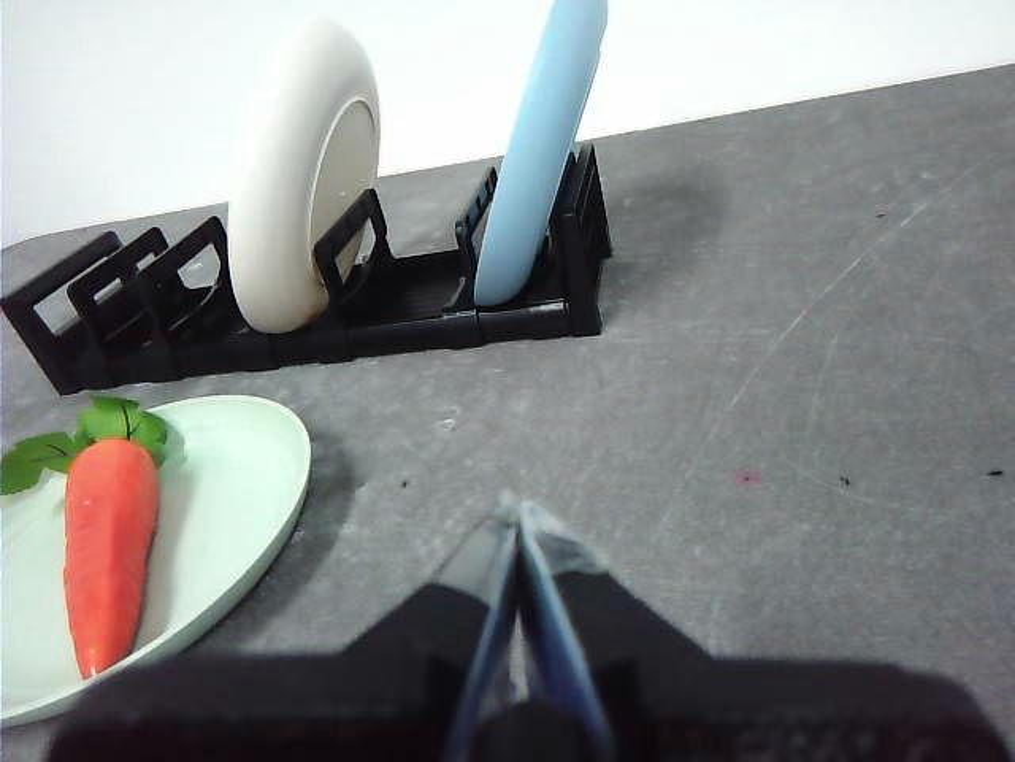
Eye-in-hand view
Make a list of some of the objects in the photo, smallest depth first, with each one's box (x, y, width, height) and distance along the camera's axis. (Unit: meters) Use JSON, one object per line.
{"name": "orange toy carrot", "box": [2, 397, 165, 281], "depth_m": 0.333}
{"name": "light blue plate", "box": [474, 0, 133, 306], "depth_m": 0.335}
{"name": "white plate", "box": [0, 397, 311, 328], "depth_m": 0.364}
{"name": "white plate", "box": [228, 17, 151, 316], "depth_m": 0.385}
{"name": "black dish rack", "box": [0, 146, 611, 248], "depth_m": 0.523}

